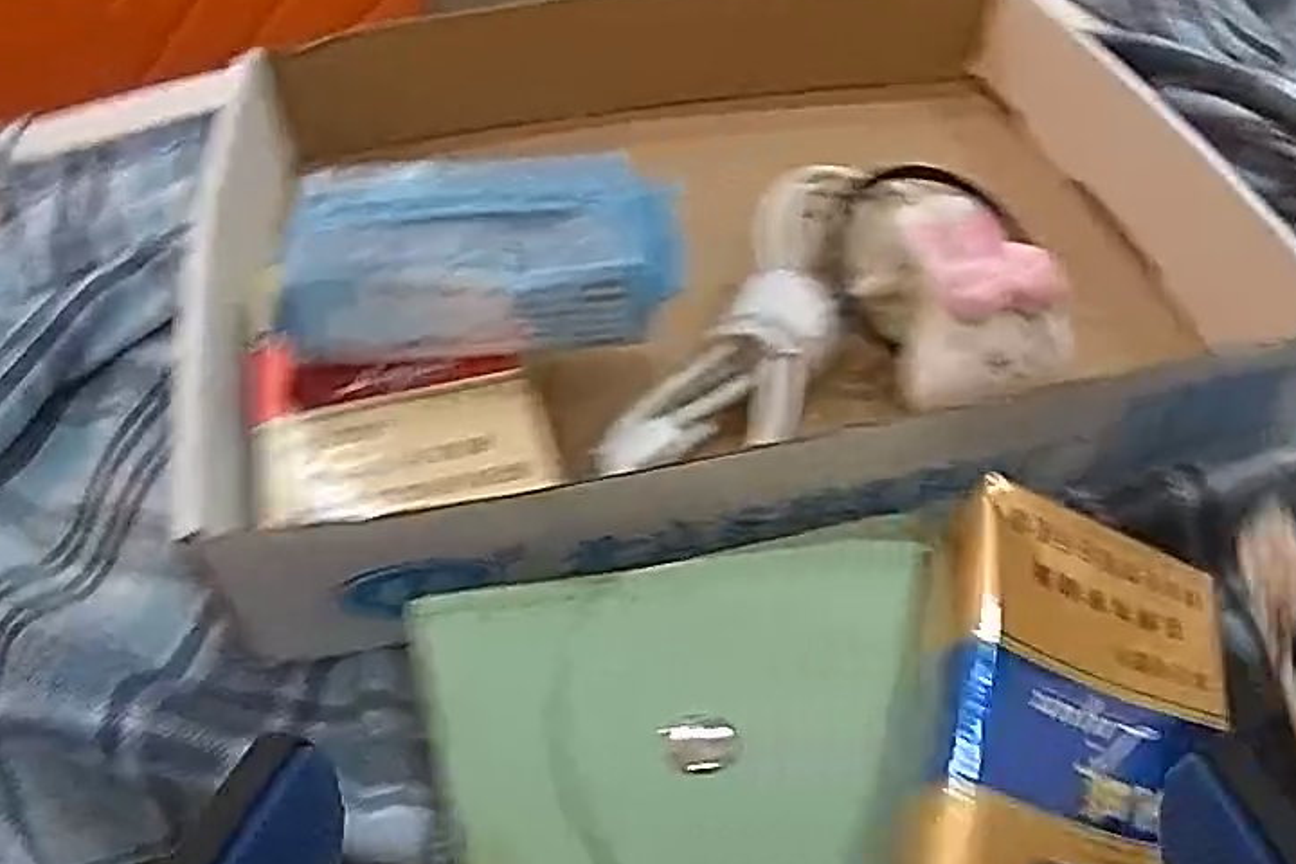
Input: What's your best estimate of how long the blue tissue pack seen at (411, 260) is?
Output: 8.0cm.
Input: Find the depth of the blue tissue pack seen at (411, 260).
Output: 20.2cm.
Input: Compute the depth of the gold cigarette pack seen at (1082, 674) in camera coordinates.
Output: 16.4cm.
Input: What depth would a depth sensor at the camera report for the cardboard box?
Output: 33.4cm.
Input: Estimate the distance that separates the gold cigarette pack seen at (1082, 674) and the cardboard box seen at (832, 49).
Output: 23.4cm.
